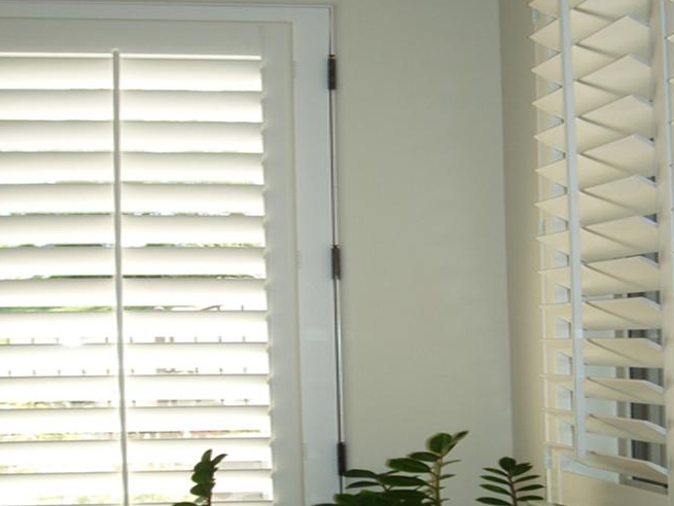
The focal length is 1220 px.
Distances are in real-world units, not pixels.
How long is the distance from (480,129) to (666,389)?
4.48 ft

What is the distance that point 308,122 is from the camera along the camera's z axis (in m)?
3.62

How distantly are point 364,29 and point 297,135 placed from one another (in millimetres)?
386

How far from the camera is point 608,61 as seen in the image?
278 cm

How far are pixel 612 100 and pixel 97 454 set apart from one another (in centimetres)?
172

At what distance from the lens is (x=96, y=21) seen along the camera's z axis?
3593 mm

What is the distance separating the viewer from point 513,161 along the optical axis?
3.59m

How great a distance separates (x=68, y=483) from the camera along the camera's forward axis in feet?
11.3

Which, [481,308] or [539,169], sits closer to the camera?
[539,169]

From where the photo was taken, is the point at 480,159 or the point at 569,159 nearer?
the point at 569,159

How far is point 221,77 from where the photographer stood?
11.7 feet

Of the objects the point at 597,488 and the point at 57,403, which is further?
the point at 57,403

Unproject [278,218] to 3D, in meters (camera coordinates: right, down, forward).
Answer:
(-0.17, -0.10, 3.55)

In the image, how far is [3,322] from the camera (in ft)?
11.5

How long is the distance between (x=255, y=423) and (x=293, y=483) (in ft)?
0.68

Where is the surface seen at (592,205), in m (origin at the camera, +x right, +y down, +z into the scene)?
(0.60, -0.11, 2.86)

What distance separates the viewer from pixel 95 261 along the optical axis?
11.5 feet

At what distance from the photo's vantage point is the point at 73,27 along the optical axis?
3583 millimetres

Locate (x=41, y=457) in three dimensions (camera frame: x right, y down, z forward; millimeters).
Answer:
(-820, 571, 3459)

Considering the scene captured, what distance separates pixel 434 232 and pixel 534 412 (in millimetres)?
620

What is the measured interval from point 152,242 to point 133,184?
0.17 m
